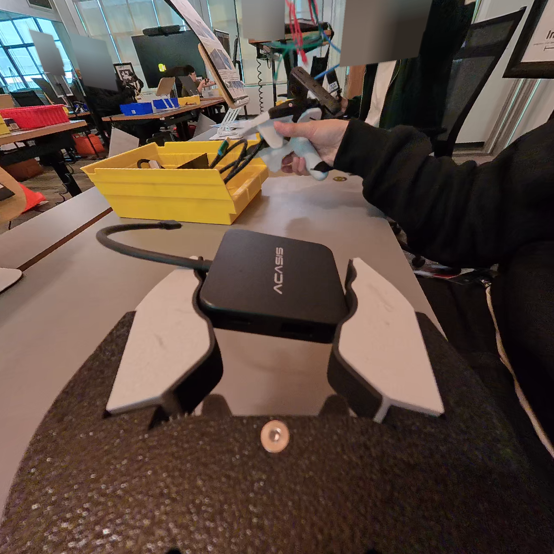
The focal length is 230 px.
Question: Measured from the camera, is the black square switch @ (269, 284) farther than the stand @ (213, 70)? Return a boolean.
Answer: False

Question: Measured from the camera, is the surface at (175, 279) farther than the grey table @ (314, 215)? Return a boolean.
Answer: False

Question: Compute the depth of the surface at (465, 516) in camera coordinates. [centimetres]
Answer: I'd estimate 3.9 centimetres.

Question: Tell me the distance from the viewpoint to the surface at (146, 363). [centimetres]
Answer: Estimated at 6.8 centimetres.

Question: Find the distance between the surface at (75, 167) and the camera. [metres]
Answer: 3.895 metres from the camera.

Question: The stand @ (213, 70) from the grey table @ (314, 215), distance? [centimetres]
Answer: Around 93.2 centimetres.

